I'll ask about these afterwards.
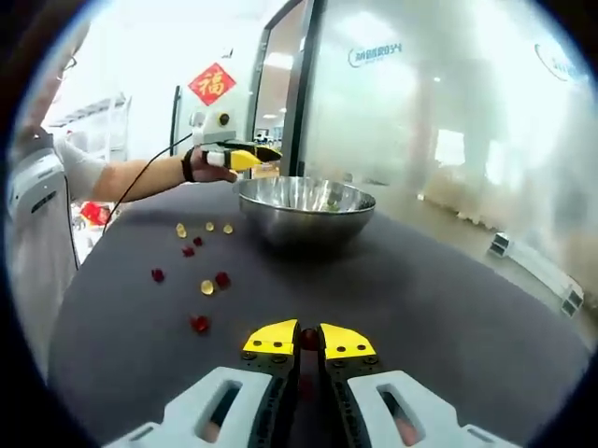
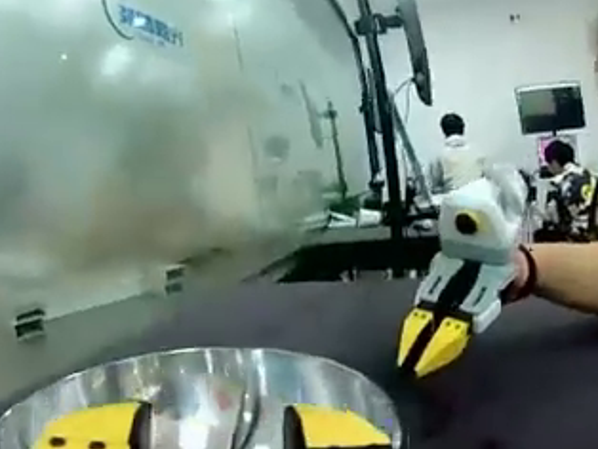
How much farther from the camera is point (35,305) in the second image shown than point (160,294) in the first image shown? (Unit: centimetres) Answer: 27.2
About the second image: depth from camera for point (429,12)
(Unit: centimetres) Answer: 350.1
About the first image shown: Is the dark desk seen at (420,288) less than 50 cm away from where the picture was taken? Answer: Yes.
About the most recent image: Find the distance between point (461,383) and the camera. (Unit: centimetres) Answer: 35.2
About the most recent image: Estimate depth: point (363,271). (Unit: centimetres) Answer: 130.9
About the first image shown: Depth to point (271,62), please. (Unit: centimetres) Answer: 142.9
